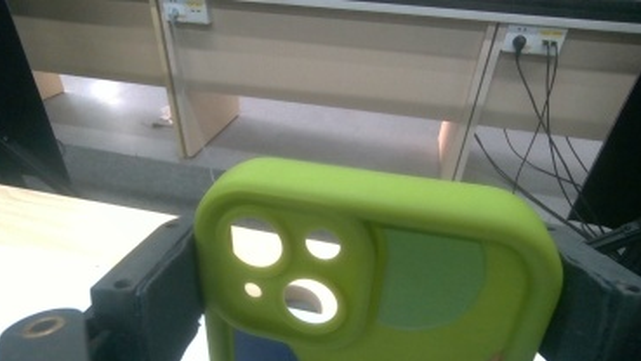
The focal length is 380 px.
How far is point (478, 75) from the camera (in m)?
1.287
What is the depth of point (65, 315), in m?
0.066
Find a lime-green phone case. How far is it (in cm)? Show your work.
Pixel: (377, 320)
Edge pixels: (204, 287), (560, 287)
Apparent size = 560 - 204 = 356 px
True size ≈ 7.7 cm
Distance from the camera = focal length × true size / apparent size = 380 × 7.7 / 356 = 8.2 cm
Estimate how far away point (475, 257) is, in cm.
7.6
